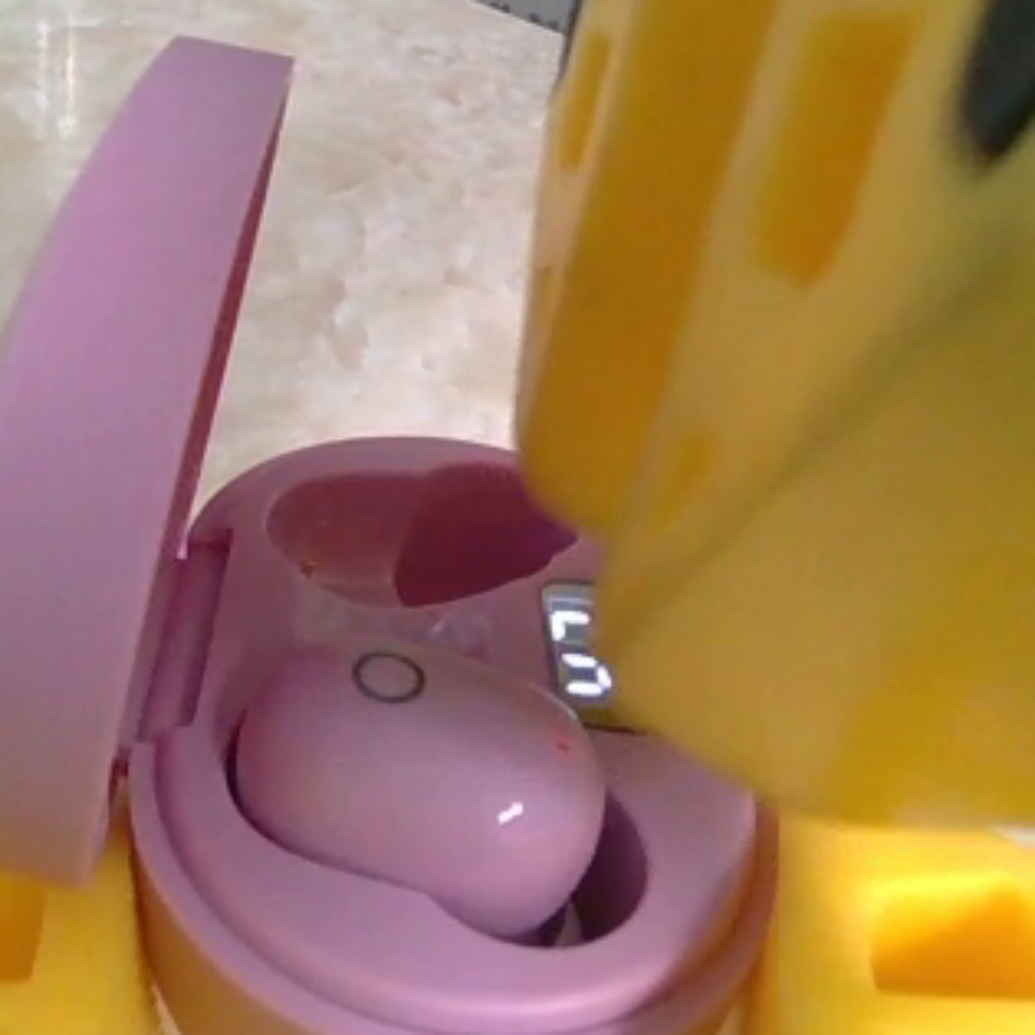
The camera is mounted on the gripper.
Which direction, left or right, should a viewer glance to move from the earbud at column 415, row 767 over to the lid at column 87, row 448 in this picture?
Left.

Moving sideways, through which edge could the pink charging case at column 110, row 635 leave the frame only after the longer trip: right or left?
Right.

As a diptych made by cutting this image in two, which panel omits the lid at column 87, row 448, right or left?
Right.

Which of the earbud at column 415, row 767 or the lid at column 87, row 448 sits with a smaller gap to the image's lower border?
The earbud.

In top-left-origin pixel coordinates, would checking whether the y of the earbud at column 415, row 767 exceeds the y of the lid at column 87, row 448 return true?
Yes.

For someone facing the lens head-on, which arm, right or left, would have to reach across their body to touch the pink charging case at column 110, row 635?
Left.

